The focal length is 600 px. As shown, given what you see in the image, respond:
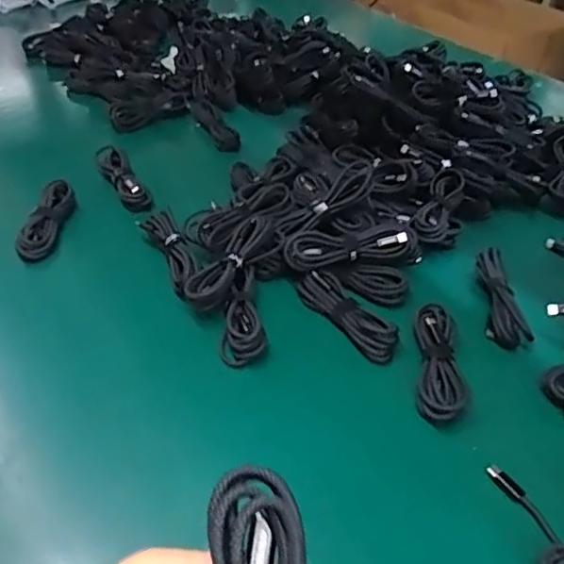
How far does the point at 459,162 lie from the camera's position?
2.137ft

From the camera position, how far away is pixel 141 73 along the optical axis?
2.848 feet

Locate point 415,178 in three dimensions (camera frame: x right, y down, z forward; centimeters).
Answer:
(13.6, -10.6, 61.2)

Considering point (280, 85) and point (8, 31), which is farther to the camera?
point (8, 31)

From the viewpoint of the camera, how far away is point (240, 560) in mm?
181

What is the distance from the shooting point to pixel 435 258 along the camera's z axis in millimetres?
578

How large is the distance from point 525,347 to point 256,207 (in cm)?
27.1

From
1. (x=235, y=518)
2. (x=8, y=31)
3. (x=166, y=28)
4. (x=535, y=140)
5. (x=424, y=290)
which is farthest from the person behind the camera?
(x=8, y=31)

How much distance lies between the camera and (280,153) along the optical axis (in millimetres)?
678

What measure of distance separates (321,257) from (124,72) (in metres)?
0.51

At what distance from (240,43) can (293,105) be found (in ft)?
0.51

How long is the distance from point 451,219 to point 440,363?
0.21 metres

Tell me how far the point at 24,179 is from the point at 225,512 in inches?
21.71

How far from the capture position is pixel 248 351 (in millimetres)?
459

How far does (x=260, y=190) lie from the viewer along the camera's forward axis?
59.1 centimetres

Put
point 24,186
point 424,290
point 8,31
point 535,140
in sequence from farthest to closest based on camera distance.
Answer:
point 8,31, point 535,140, point 24,186, point 424,290

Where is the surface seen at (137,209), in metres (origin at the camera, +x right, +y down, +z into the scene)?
(-0.152, -0.076, 0.630)

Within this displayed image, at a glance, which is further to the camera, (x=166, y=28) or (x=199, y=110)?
(x=166, y=28)

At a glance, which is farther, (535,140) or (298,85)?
(298,85)

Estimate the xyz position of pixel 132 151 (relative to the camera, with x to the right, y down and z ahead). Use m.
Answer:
(-0.193, -0.169, 0.773)

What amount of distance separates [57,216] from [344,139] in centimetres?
33.5

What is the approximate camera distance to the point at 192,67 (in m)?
0.88

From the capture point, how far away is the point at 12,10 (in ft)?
3.85
